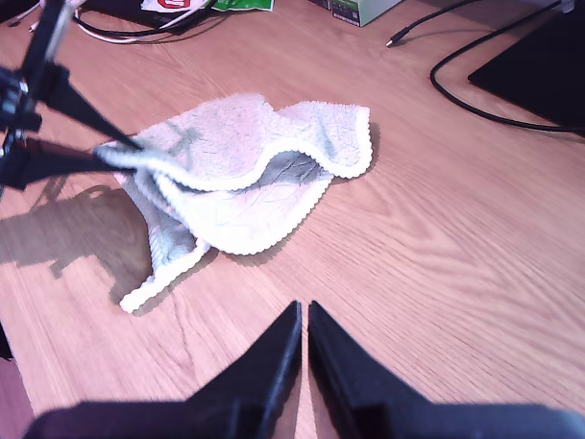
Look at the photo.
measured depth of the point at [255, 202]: 14.4 in
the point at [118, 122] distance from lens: 18.9 in
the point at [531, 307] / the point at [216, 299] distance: 8.2 in
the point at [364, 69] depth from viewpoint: 18.1 in
